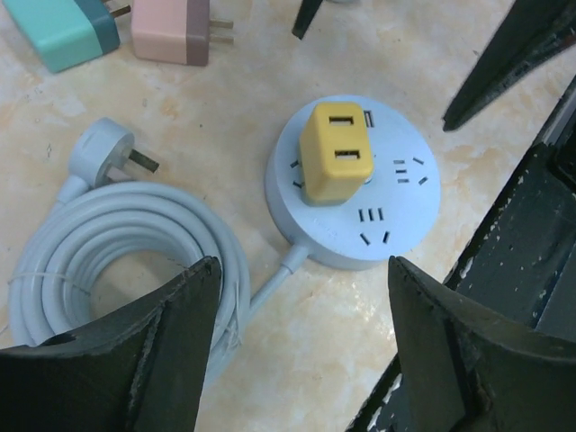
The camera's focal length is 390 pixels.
Can I get the width of the yellow plug at column 335, row 148?
0.036m
How long do you think the yellow plug at column 335, row 148 is?
0.051m
From where this photo was taken, how far away is the teal block plug at column 67, row 27?
0.214m
Tell me the distance between the camera and the yellow plug at column 335, row 148.
0.181m
dist the teal block plug at column 67, row 27 to the yellow plug at column 335, row 148?
0.167m
